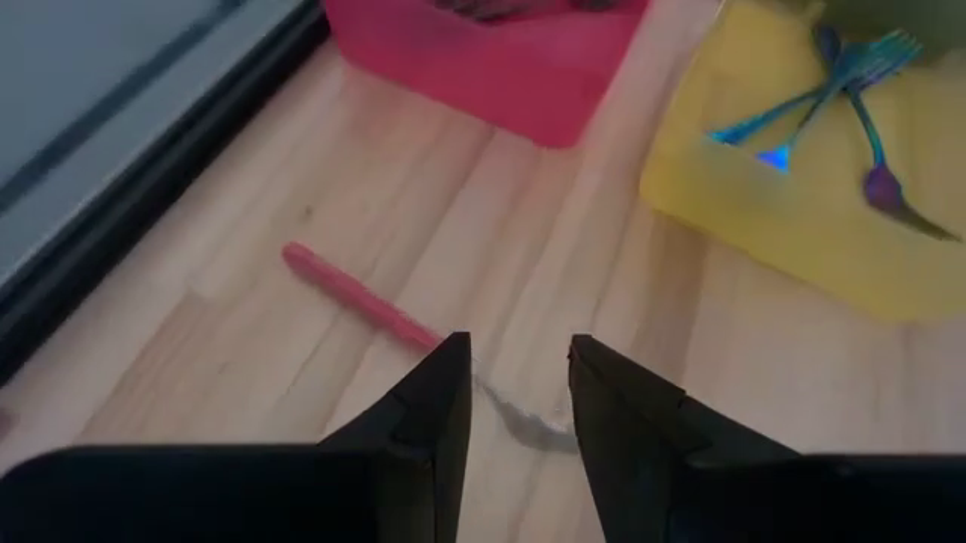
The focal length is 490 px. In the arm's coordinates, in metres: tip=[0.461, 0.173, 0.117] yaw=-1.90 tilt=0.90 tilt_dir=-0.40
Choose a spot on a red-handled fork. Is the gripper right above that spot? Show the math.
Red-handled fork: at (378, 315)
Where the gripper would land: (488, 464)
Offset right in the picture ≈ -0.052 m
Offset up in the picture ≈ 0.063 m
Picture right, in the arm's axes = (cos(yaw), sin(yaw)) = (cos(-1.90), sin(-1.90)) = (-0.323, -0.946)
Picture up, in the arm's axes = (-sin(yaw), cos(yaw)) = (0.946, -0.323)
Move = offset right × picture right + offset up × picture up = -0.052 × (-0.323, -0.946) + 0.063 × (0.946, -0.323) = (0.076, 0.029) m
New position = tip + move = (0.461, 0.173) + (0.076, 0.029) = (0.537, 0.202) m
Distance to move = √(0.076² + 0.029²) = 0.081 m
Lined up (within 0.02 m)? 0.081 ≥ 0.02, so no
